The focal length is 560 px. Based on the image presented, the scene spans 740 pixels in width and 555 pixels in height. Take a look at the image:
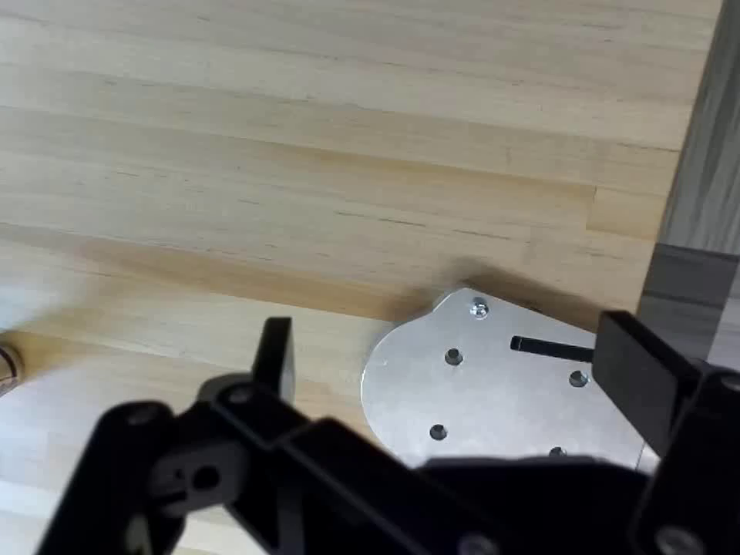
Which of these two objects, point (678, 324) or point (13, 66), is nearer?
point (13, 66)

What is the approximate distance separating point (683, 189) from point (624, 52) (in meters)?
0.829

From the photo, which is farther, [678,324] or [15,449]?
[678,324]

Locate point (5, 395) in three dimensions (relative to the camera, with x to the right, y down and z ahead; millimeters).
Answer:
(-355, 115, 530)

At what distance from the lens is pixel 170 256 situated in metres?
0.481

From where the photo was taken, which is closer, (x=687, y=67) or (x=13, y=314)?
(x=687, y=67)

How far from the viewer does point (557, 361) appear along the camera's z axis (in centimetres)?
46.1

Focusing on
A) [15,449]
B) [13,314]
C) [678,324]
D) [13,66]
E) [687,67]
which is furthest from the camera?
[678,324]

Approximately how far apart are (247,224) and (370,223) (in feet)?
0.342

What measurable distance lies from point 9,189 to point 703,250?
1192mm

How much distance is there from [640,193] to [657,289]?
835 millimetres

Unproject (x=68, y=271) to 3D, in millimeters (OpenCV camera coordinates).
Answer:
(-272, -5, 492)

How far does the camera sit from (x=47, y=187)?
473mm

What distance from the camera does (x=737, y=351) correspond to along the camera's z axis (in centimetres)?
120.4

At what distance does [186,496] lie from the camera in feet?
0.346

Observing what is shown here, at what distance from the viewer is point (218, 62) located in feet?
1.435

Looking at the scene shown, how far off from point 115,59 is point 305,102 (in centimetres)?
16.0

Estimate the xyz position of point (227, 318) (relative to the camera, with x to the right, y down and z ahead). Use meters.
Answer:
(-0.126, 0.037, 0.492)

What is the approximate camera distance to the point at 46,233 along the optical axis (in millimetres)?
484

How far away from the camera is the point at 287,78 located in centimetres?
43.7

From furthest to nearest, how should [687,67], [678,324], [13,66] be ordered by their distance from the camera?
1. [678,324]
2. [13,66]
3. [687,67]

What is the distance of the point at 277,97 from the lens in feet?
1.448

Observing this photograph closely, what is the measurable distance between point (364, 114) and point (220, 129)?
11.8cm
